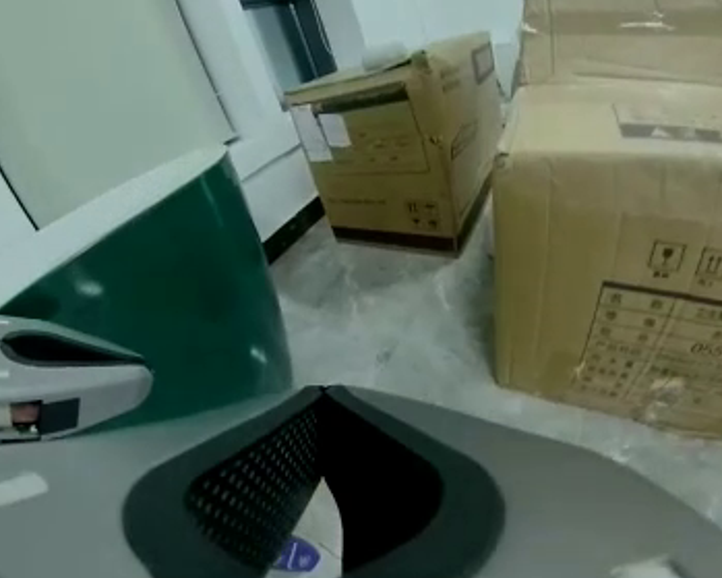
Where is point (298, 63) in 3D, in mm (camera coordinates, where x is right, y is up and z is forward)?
(-331, 1258, 1453)

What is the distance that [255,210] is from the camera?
3.343ft

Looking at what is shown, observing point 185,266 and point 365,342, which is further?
point 365,342

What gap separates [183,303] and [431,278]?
0.642 metres

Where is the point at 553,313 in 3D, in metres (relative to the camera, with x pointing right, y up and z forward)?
(0.249, -0.037, 0.382)

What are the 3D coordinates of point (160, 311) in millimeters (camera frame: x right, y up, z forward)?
(-220, -31, 308)

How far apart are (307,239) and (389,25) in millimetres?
1383

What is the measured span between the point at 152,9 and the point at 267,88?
19.91 inches

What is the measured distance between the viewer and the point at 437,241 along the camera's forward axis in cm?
86.0

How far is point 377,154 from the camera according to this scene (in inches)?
29.41

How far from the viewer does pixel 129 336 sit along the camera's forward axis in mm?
277

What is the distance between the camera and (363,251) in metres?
1.021

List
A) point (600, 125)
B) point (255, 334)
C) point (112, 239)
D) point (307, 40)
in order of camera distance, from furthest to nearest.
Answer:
point (307, 40)
point (255, 334)
point (600, 125)
point (112, 239)

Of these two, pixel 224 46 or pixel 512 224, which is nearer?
pixel 512 224

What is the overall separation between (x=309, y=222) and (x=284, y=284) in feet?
1.165

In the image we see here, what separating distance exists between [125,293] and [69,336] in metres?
0.122

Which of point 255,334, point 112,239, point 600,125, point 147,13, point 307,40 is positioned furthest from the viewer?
point 307,40

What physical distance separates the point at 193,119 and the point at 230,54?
0.861ft

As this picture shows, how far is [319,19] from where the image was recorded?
128.1 cm

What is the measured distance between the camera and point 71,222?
51.4 cm

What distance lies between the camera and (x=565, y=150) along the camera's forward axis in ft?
0.841

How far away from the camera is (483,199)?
3.216 ft

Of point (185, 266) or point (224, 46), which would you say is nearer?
point (185, 266)
